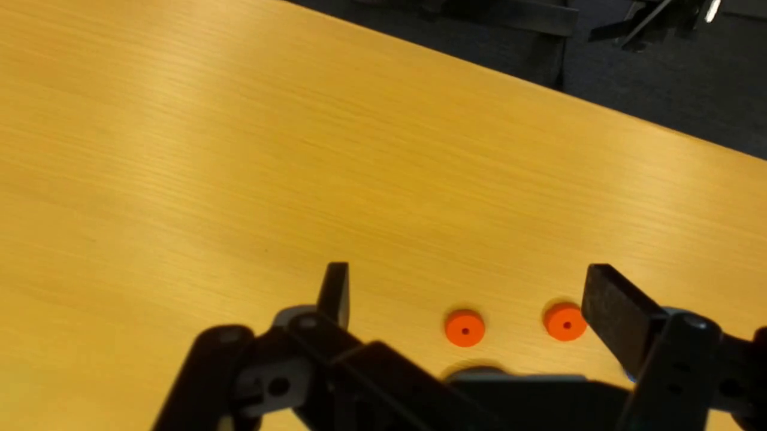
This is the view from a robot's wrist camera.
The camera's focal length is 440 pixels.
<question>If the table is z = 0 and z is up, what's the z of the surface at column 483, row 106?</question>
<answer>0.0 cm</answer>
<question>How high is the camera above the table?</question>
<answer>37.2 cm</answer>
